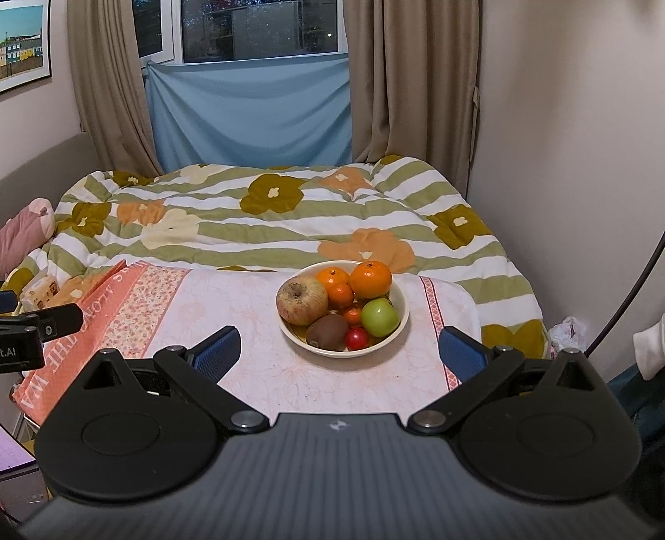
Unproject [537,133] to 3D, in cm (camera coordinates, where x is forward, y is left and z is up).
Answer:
(88.6, -72.5, 44.8)

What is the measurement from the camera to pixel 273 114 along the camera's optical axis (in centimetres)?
150.9

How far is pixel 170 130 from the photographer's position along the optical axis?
1499 mm

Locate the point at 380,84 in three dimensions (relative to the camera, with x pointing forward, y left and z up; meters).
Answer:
(1.177, -0.187, 0.742)

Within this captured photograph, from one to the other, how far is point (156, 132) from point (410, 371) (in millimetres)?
1796

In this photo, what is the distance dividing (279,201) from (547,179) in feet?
3.19

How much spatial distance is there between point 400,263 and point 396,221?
0.19 m

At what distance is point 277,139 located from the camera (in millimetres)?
1588

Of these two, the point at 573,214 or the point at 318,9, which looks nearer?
the point at 573,214

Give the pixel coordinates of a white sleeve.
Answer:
(650,345)

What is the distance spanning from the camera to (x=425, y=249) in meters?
0.91

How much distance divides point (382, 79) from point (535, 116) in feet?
2.15

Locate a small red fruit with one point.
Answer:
[357, 338]

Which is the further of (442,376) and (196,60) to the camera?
(196,60)

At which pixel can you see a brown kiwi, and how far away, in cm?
(326, 331), 40.4 cm

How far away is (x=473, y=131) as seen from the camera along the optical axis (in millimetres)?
1348

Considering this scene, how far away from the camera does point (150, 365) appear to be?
80 mm

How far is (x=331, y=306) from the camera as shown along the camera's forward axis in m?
0.44

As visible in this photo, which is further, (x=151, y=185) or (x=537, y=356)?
(x=151, y=185)

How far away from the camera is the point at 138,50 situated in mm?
1100
